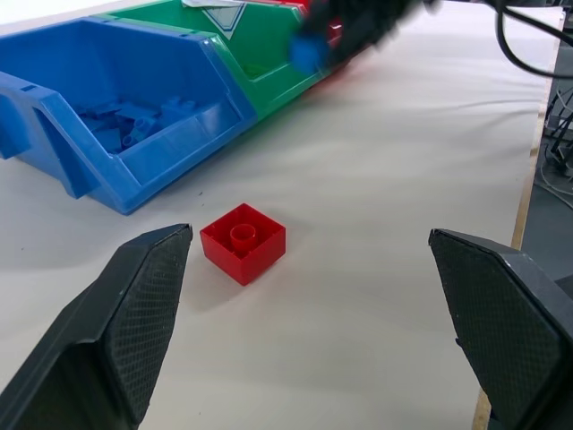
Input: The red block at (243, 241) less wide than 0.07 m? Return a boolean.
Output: true
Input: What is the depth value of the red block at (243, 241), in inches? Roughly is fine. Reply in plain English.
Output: The estimated depth of the red block at (243, 241) from the camera is 7 in.
